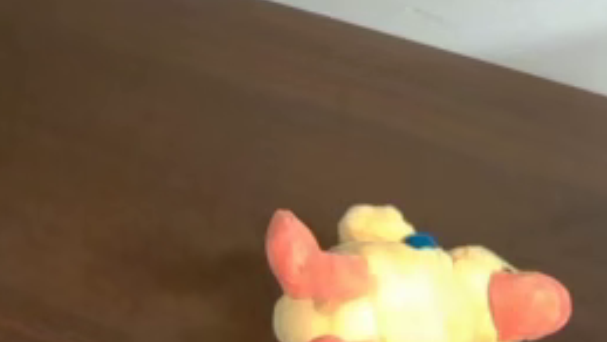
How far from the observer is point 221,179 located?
1.384ft

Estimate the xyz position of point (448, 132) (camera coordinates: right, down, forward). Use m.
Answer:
(0.096, -0.026, 0.514)

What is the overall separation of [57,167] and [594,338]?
0.283 meters

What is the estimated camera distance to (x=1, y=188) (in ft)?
1.238

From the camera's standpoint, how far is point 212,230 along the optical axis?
38.5 cm

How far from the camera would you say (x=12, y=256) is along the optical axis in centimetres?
34.2

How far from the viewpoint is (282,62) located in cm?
55.2

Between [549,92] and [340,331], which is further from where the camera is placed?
[549,92]

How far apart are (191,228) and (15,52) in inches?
7.94

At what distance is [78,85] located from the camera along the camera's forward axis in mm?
471

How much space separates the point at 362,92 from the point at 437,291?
25.3 centimetres

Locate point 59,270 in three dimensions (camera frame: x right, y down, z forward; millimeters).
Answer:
(-111, 45, 341)

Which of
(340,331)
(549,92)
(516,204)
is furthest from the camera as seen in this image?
(549,92)

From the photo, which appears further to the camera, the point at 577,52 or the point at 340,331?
the point at 577,52

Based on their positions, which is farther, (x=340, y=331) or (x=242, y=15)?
(x=242, y=15)

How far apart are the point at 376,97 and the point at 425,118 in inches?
1.48

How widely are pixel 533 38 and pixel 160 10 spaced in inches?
11.44

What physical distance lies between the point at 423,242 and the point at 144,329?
0.406 ft

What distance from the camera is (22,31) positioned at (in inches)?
20.22

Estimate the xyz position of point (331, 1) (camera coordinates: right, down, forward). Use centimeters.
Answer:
(2.2, -14.0, 62.5)

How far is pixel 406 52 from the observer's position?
60.5cm

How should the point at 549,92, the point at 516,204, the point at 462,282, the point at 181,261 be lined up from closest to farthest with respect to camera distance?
1. the point at 462,282
2. the point at 181,261
3. the point at 516,204
4. the point at 549,92

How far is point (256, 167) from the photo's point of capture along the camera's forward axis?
437 mm
